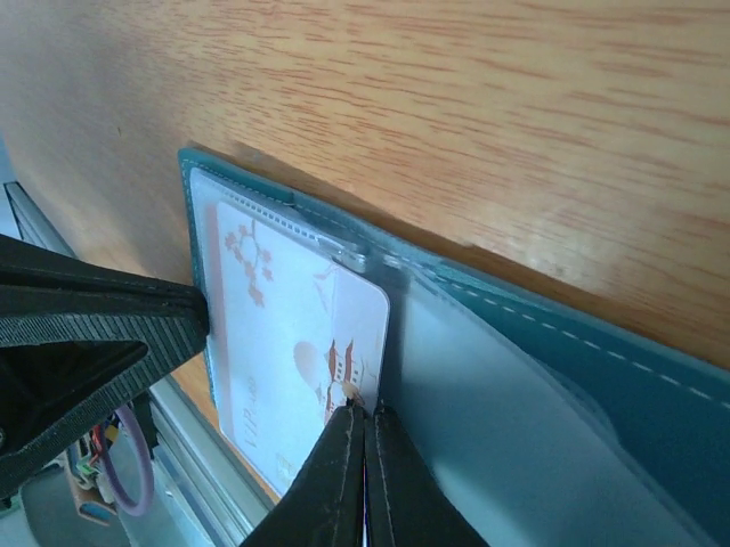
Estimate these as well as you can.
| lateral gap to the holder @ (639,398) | Right by 35 millimetres. |
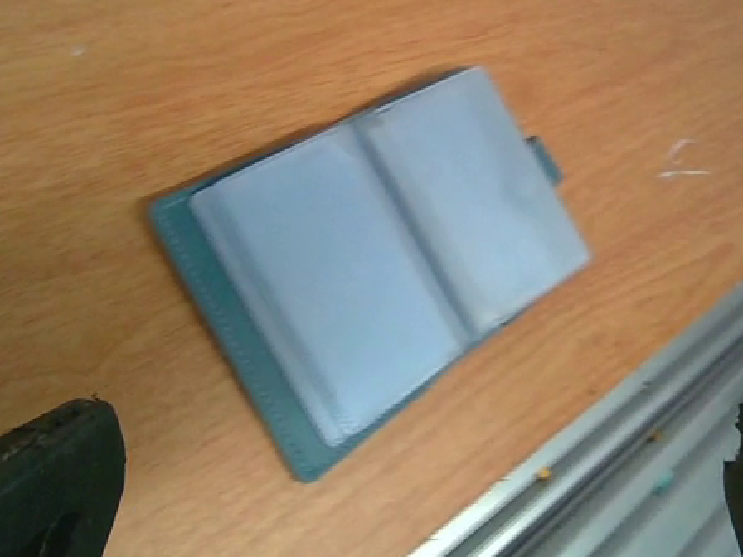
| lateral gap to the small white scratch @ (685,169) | Right by 145 millimetres. |
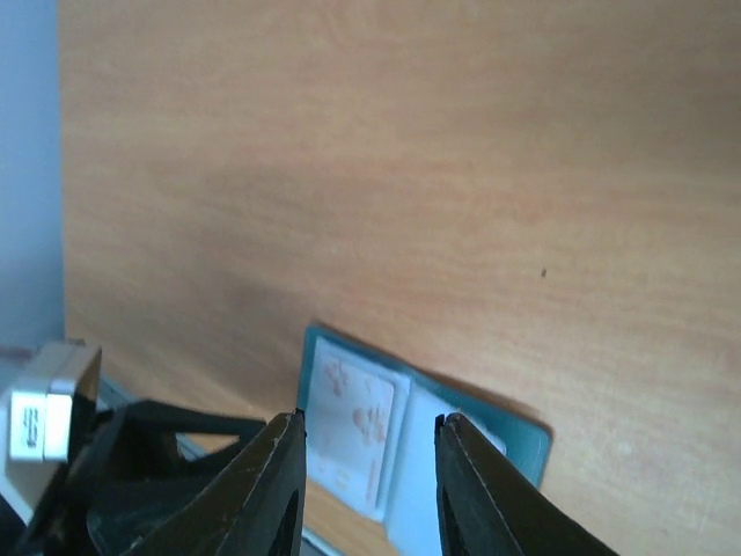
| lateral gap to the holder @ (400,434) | Right by 16 millimetres. |
